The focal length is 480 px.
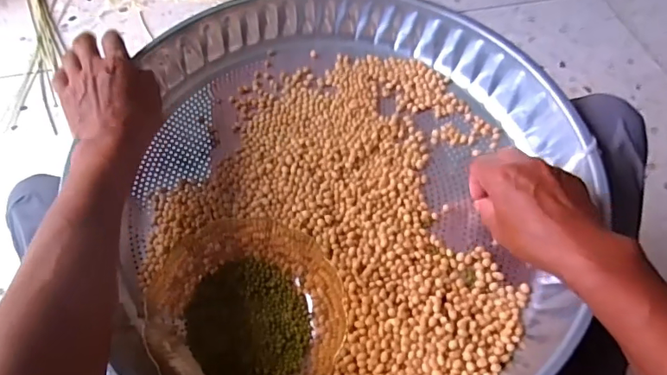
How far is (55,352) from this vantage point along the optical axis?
275mm

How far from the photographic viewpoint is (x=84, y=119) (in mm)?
445

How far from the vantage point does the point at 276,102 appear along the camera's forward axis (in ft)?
1.892

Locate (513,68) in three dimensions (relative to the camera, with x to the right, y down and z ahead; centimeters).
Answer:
(18.8, -12.6, 55.7)

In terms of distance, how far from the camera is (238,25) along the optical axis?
58.9 centimetres

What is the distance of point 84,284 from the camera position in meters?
0.326

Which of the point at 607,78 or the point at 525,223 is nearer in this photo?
the point at 525,223

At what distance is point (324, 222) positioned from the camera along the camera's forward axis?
49.0 cm

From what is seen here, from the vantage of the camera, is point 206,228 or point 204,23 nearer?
point 206,228

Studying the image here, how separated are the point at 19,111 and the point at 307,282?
1.092m

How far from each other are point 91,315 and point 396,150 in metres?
0.353

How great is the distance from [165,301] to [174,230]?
76mm

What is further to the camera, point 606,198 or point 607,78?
point 607,78

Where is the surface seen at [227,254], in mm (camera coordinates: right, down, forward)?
(-107, 68, 470)

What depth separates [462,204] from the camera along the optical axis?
20.62 inches

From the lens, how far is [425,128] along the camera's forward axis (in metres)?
0.566

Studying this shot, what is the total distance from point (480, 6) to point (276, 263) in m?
1.253

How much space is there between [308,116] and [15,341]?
0.385 metres

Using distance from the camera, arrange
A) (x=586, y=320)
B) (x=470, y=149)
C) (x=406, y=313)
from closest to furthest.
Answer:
(x=586, y=320) → (x=406, y=313) → (x=470, y=149)

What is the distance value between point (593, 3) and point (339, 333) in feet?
4.419

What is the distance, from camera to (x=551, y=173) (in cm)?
43.6

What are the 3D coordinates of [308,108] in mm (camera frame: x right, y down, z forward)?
(-32, -92, 572)

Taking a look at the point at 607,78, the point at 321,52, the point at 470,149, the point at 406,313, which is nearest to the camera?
the point at 406,313
